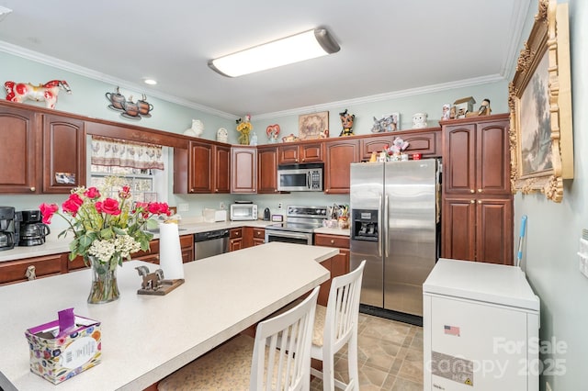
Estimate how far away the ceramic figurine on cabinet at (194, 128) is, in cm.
422.5
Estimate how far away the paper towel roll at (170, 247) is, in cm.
152.8
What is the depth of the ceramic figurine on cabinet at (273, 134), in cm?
482.4
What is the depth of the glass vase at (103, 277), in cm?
130.5
